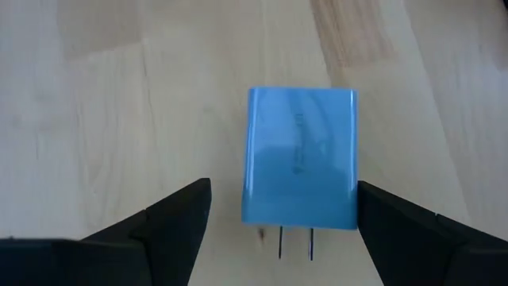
Operator: sideways + vertical offset from gripper axis to the blue charger at (301, 160)
Robot: 0.7 cm right, 1.7 cm up.
Operator: Let me know the depth of the blue charger at (301, 160).
a) 9.7 cm
b) 14.5 cm
c) 6.5 cm
d) 21.7 cm
Robot: a)
